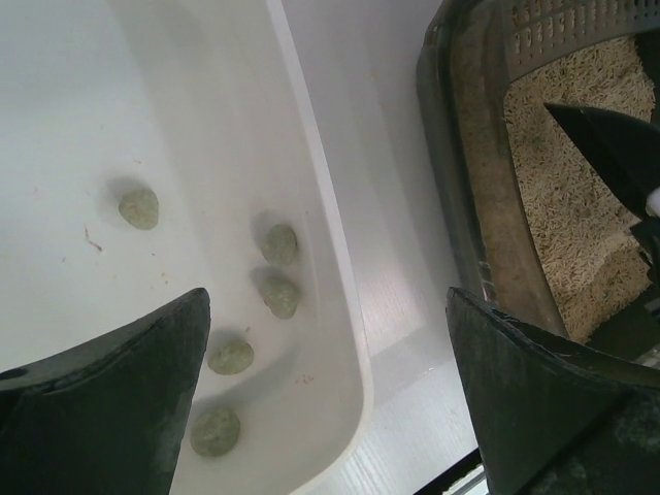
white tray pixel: (330, 268)
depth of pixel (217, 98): 26.7 cm.
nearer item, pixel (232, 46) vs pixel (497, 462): Pixel (497, 462).
